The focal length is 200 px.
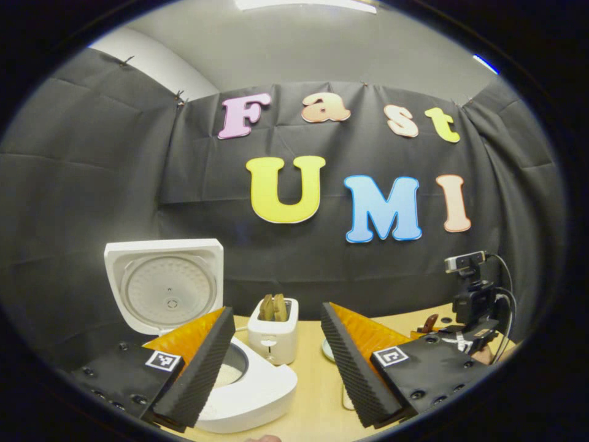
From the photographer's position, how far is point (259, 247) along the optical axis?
0.855 m

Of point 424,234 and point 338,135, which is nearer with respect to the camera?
point 424,234

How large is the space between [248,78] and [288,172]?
2418 mm

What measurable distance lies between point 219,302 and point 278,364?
29.4 centimetres

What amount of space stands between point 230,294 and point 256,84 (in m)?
2.940

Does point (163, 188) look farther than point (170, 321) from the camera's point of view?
Yes

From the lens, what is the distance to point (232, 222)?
2.845 feet

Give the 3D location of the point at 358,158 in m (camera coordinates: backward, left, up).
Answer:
(-0.837, -0.300, 0.326)

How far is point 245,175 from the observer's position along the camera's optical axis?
88.2 cm

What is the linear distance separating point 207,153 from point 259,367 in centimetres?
104.7

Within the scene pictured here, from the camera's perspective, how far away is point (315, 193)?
84.4cm

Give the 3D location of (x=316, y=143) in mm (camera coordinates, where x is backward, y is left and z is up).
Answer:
(-869, -112, 421)

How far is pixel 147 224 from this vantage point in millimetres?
797

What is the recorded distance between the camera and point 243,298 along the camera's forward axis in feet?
2.783

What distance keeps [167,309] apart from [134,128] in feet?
3.337

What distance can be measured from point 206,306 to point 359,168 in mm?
839

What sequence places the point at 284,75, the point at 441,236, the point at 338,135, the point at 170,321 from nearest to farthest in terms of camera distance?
the point at 170,321 < the point at 441,236 < the point at 338,135 < the point at 284,75

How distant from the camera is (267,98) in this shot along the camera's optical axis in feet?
3.022

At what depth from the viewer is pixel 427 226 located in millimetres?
745

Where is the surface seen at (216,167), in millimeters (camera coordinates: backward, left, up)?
(-895, 384, 310)

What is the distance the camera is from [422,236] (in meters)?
0.748

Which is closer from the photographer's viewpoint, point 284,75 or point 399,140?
point 399,140

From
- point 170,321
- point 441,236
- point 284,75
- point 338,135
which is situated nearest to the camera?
point 170,321
